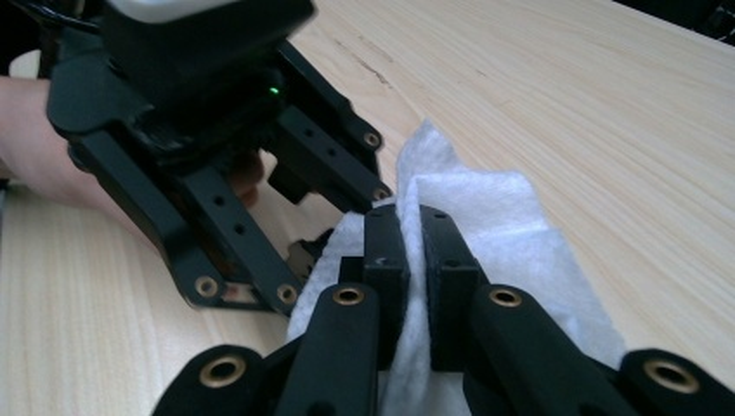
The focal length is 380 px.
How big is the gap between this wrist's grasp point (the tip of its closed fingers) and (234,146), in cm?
5.9

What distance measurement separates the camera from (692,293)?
18.4 cm

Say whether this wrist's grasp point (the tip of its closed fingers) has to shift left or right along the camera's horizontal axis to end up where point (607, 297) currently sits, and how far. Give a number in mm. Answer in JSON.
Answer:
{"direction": "right", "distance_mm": 108}

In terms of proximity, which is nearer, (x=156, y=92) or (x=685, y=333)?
(x=156, y=92)

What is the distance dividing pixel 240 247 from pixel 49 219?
171 mm

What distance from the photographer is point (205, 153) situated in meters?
0.113

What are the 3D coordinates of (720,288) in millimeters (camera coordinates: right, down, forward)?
(175, 40, 186)

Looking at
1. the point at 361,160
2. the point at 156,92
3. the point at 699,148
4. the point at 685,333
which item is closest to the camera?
the point at 156,92

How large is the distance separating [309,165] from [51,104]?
0.074m

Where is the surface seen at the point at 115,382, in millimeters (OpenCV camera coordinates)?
(-102, 71, 151)

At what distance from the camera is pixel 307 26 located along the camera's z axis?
0.379 metres

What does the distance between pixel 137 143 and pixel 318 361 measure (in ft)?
0.279

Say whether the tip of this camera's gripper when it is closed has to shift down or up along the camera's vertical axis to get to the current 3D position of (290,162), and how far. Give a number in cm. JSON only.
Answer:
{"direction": "up", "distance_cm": 2.4}

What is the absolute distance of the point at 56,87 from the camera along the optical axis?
3.89 inches

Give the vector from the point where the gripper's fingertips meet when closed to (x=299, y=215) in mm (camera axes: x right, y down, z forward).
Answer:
(-47, -2, 100)

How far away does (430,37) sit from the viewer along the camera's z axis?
369 millimetres

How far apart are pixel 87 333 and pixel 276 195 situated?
0.110 m

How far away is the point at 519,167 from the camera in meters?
0.243

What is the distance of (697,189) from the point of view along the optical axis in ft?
0.763

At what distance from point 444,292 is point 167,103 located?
0.284 feet

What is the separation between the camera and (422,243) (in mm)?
87

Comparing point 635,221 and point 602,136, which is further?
point 602,136

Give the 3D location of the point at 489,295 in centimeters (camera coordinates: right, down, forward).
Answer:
(2.2, 1.6, 6.7)

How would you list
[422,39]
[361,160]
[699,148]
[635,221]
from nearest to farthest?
[361,160] < [635,221] < [699,148] < [422,39]

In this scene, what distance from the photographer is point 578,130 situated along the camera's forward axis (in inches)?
10.67

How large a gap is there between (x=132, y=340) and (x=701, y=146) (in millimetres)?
364
